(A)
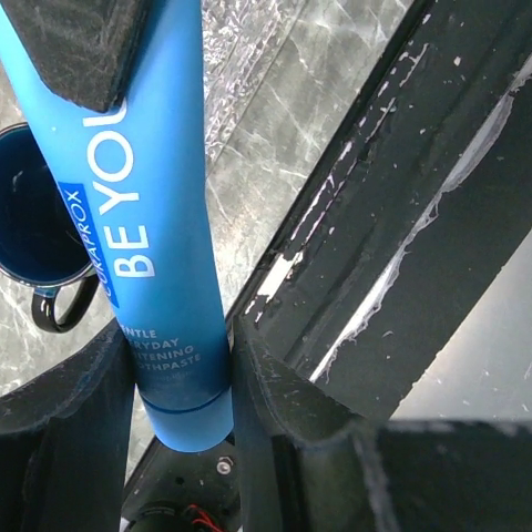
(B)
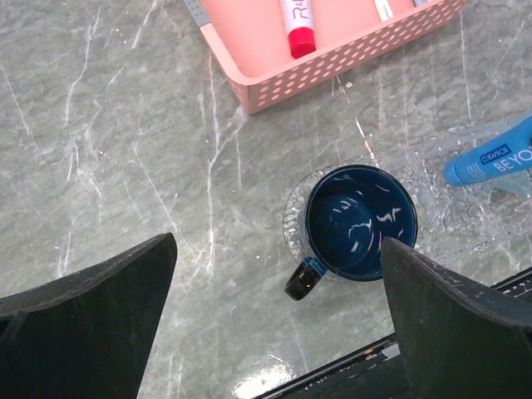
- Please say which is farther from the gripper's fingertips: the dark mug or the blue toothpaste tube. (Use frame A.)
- the dark mug
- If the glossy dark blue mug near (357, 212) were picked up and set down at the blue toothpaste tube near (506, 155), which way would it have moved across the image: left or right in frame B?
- right
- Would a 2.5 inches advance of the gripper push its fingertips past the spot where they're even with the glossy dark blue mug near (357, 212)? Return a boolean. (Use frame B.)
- false
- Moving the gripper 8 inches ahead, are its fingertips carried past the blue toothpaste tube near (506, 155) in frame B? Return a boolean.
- true
